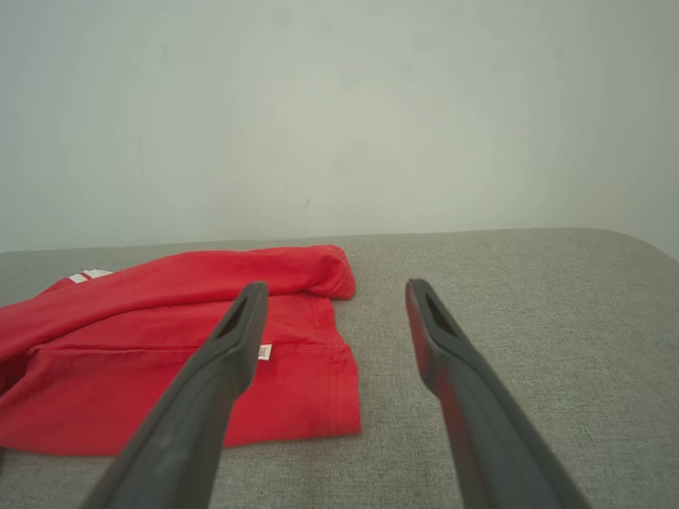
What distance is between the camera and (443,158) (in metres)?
0.530

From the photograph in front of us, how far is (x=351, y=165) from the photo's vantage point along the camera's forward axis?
54.7 cm

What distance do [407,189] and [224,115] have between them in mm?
305

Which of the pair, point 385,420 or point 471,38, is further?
point 471,38

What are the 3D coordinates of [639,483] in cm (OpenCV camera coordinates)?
(14.8, 11.4, 16.1)

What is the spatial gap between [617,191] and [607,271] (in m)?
0.284

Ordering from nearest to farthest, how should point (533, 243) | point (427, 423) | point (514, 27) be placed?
point (427, 423)
point (533, 243)
point (514, 27)

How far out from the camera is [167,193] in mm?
595

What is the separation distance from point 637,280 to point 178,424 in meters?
0.394

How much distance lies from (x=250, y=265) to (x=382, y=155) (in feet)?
1.083

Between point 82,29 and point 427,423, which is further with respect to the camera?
point 82,29

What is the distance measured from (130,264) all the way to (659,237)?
783 mm

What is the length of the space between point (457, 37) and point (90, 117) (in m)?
0.565

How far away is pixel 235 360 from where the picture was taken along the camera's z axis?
0.274 ft

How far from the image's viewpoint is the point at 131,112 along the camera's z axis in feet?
1.769

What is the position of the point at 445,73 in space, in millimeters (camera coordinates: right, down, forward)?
(149, -253, 476)

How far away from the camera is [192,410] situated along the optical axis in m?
0.068

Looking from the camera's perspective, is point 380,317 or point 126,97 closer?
point 380,317

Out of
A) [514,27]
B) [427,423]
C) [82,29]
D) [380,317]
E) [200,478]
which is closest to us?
[200,478]

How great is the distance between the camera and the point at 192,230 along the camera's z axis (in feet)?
2.046

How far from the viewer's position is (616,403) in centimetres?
19.8

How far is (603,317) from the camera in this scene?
26.5 cm

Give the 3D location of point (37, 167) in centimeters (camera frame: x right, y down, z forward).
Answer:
(-52.3, -15.0, 59.5)
